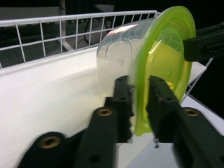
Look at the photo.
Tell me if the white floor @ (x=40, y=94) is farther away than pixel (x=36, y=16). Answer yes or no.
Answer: No
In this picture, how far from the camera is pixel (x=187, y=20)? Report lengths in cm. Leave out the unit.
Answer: 13.8
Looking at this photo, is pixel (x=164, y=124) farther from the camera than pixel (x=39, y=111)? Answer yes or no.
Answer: No
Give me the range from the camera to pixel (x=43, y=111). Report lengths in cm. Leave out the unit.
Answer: 15.6
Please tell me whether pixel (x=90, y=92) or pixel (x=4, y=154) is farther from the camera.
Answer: pixel (x=90, y=92)
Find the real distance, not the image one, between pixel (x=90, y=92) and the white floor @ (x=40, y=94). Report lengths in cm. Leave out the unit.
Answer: 5.4
